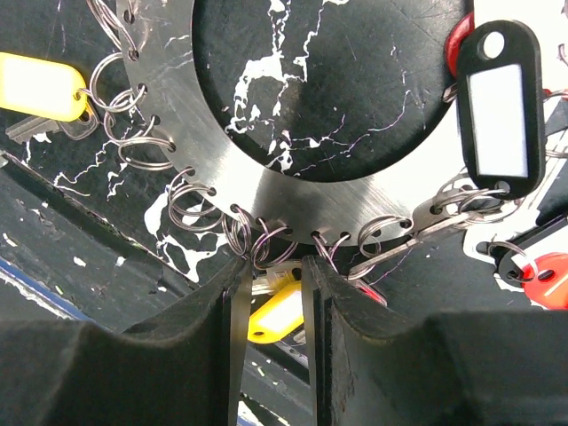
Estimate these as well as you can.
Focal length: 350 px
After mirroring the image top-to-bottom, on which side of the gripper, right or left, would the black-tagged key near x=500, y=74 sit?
right

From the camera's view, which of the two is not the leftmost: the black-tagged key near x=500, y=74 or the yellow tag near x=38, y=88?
the black-tagged key

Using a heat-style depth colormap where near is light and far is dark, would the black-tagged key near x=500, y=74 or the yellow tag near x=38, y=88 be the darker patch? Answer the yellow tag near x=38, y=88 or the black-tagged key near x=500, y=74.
the yellow tag

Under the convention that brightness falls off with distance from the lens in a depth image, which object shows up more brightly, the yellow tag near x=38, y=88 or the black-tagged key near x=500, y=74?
the black-tagged key

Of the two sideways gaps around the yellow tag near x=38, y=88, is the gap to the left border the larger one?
no

